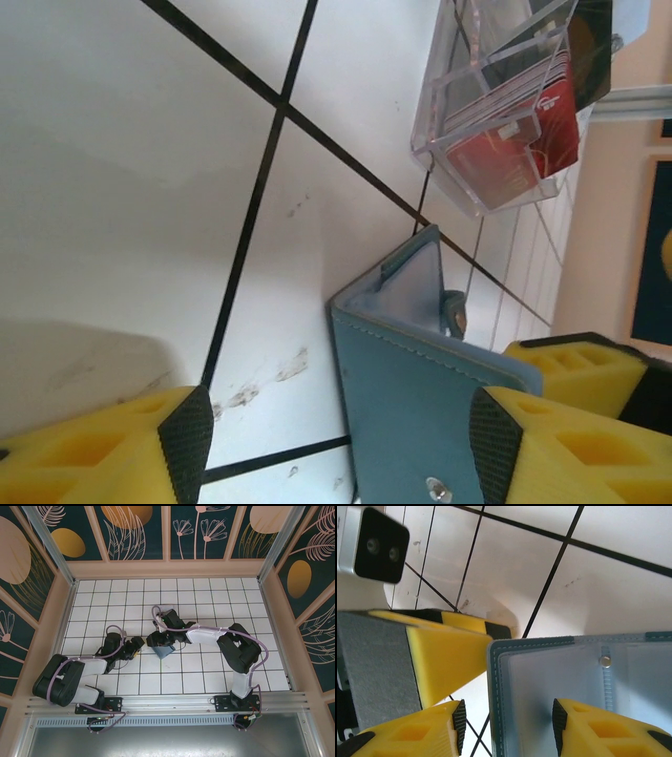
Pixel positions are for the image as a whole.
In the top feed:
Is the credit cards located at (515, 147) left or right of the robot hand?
For the credit cards located at (515, 147), it's right.

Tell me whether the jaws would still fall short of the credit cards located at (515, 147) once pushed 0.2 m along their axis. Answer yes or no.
No

